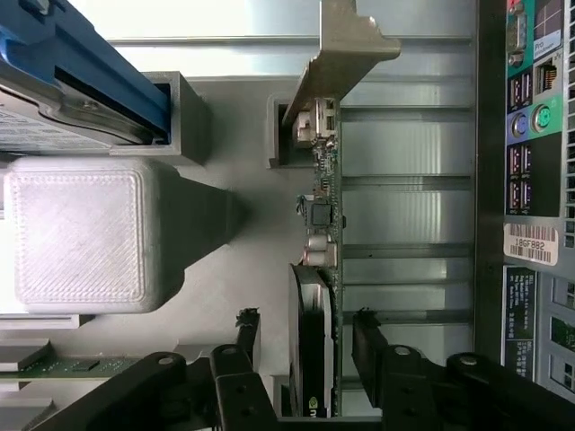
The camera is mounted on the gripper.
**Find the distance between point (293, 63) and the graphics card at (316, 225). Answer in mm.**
Somewhere around 116 mm.

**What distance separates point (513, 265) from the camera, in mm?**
It's 187 mm away.

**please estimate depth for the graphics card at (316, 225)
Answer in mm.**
Close to 132 mm.

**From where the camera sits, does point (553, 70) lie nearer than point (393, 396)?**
No

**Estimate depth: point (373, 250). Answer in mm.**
Around 207 mm.

